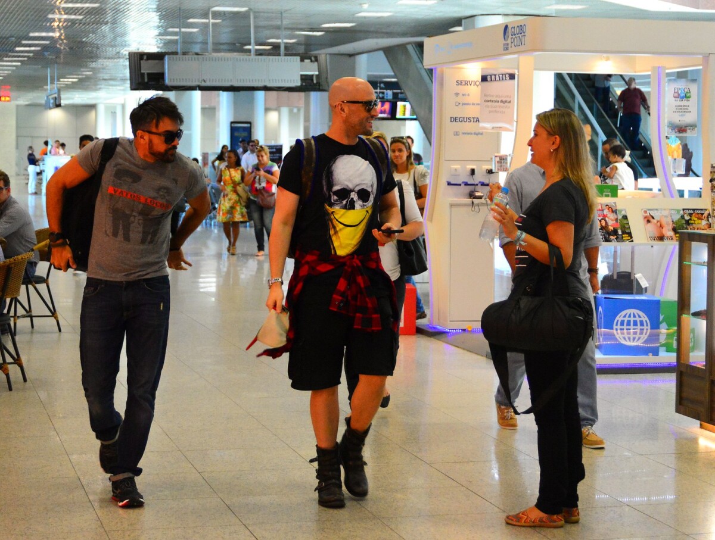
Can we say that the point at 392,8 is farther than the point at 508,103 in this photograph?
Yes

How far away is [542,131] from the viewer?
360 cm

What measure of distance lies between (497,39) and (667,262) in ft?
6.81

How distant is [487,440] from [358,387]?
121 centimetres

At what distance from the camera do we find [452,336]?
762cm

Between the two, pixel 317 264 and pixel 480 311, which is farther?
pixel 480 311

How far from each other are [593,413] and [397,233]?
154 cm

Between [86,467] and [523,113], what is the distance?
13.7 ft

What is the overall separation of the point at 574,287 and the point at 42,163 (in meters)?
38.6

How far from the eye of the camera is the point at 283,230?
3535 mm

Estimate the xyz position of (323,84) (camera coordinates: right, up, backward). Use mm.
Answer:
(-570, 3148, -16188)

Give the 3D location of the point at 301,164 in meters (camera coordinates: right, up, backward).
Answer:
(-0.21, 0.39, -3.53)

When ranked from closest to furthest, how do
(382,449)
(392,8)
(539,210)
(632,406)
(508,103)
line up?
(539,210) < (382,449) < (632,406) < (508,103) < (392,8)

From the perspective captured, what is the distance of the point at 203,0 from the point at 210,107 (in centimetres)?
3243

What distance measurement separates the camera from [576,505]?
3.53m

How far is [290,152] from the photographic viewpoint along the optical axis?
3.59m

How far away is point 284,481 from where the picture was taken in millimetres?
3928

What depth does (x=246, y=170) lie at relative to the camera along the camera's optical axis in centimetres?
1889

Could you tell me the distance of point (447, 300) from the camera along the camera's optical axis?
7.85 metres

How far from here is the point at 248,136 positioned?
29.0m

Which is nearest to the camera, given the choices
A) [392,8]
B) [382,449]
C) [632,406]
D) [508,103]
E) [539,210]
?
[539,210]

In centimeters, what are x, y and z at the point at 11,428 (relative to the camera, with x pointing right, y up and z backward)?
(-171, -78, -473)

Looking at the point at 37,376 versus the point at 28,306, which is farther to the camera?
the point at 28,306
